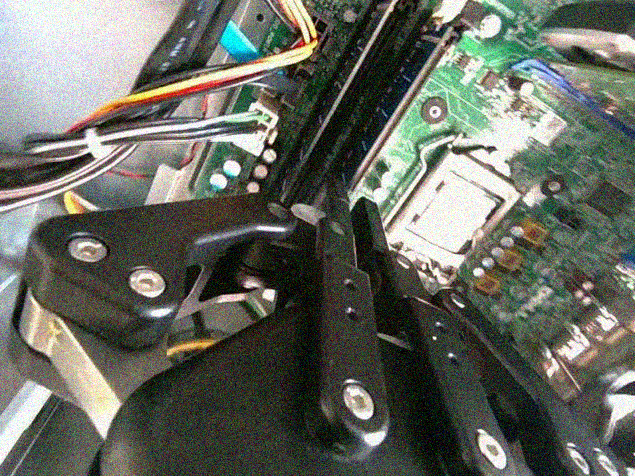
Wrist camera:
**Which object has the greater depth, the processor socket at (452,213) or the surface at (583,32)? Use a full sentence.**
As for the processor socket at (452,213) and the surface at (583,32), the farther away is the processor socket at (452,213).

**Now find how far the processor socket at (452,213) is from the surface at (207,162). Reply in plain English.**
Straight-line distance, the surface at (207,162) to the processor socket at (452,213): 4.8 inches.

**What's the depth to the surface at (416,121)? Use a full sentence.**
The depth at the surface at (416,121) is 7.0 inches.

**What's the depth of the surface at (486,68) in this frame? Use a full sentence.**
The distance between the camera and the surface at (486,68) comes out to 6.6 inches.

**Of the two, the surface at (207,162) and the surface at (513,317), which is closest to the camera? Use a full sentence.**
Comparing the surface at (207,162) with the surface at (513,317), the nearer to the camera is the surface at (207,162).

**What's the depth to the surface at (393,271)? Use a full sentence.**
The surface at (393,271) lies at roughly 4.8 inches from the camera.

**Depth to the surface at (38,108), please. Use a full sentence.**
The distance between the camera and the surface at (38,108) comes out to 7.3 inches.

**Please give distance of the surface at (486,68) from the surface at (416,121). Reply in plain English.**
Straight-line distance, the surface at (486,68) to the surface at (416,121): 1.4 inches.

